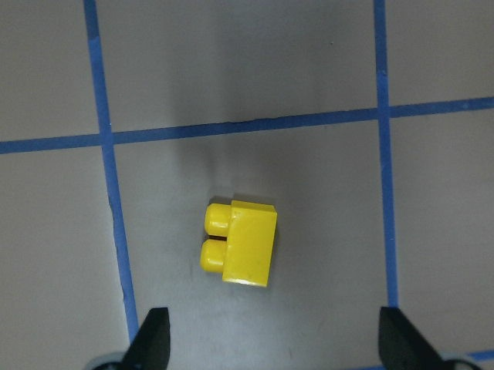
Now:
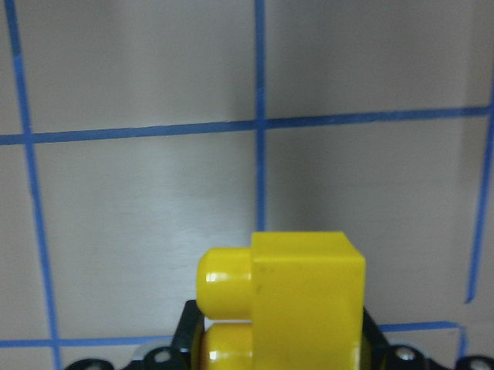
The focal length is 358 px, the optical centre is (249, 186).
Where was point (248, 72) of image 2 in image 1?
[374, 50]
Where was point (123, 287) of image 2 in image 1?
[218, 319]
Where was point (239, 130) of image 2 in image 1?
[363, 120]
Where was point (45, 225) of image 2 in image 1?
[123, 245]
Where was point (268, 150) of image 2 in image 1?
[397, 143]
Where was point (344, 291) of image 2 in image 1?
moved
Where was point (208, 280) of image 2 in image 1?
moved
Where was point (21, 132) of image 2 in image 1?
[98, 130]
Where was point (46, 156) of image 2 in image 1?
[128, 159]
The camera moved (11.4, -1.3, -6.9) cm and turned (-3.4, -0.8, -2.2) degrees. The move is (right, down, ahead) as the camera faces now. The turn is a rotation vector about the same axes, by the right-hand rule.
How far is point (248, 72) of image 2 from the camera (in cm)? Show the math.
Match in image 1: (374, 50)
Lens distortion: small
Without the rotation = (374, 50) rotated by (3.4, 0.8, 2.2) degrees = (388, 30)
Parallax in x = 388 - 248 = 140 px
Pixels from centre = 388 - 249 = 139 px
Depth = (focal length * move right - pixels from centre * move ahead) / parallax = (358 * 11.4 - 139 * (-6.9)) / 140 = (4081.2 - (-959.1)) / 140 = 5040.3 / 140 = 36.0 cm
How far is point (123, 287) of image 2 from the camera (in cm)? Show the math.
Match in image 1: (218, 319)
Lens distortion: small
Without the rotation = (218, 319) rotated by (3.4, 0.8, 2.2) degrees = (219, 294)
Parallax in x = 219 - 123 = 96 px
Pixels from centre = 219 - 249 = -30 px
Depth = (focal length * move right - pixels from centre * move ahead) / parallax = (358 * 11.4 - (-30) * (-6.9)) / 96 = (4081.2 - 207) / 96 = 3874.2 / 96 = 40.4 cm
